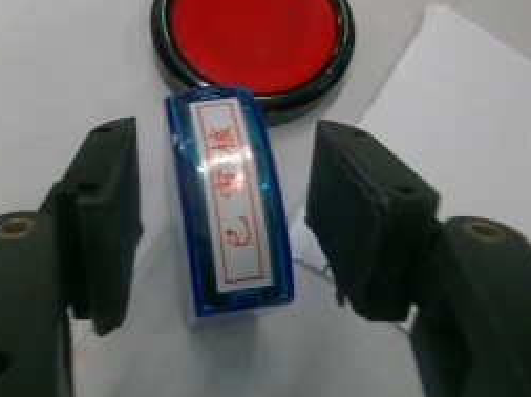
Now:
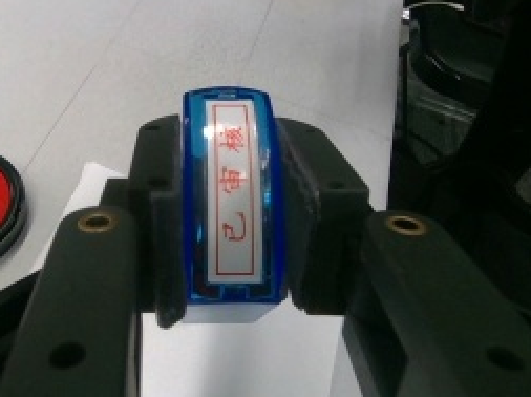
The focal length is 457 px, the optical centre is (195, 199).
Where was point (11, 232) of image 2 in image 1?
[336, 81]
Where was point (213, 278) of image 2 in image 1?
moved
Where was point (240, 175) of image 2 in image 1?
moved
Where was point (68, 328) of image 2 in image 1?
on the gripper
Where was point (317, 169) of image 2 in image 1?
on the gripper
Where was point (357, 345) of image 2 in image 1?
on the gripper
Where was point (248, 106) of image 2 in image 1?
moved
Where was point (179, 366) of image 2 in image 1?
out of view
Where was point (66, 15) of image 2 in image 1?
out of view
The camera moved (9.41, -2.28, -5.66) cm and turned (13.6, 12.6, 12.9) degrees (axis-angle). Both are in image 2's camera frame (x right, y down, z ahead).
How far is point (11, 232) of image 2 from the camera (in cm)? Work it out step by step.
Same point in image 1: (336, 81)
Lens distortion: small
With the camera's turn undone = (336, 81) rotated by (-13.6, -12.6, -12.9) degrees = (213, 178)
Shift in x = 213 - 11 = 202 px
Pixels from centre = 213 - 195 = 18 px
Depth = (focal length · move right - pixels from centre · move ahead) / shift = (457 · 9.41 - 18 · (-5.66)) / 202 = (4300.37 - (-101.88)) / 202 = 4402.25 / 202 = 21.8 cm
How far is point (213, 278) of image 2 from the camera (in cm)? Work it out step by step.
Same point in image 1: it moved, so can't triangulate
Estimated depth ≈ 10.0 cm
